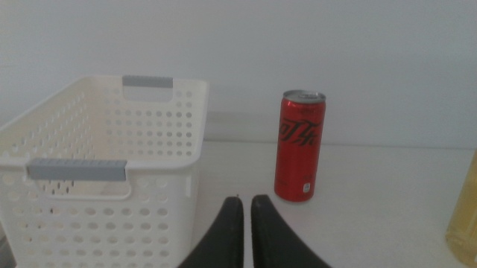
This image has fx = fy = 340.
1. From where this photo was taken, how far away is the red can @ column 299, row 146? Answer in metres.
0.423 metres.
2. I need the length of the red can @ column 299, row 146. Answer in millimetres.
149 millimetres.
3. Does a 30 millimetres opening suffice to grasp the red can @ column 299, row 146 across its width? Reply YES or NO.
NO.
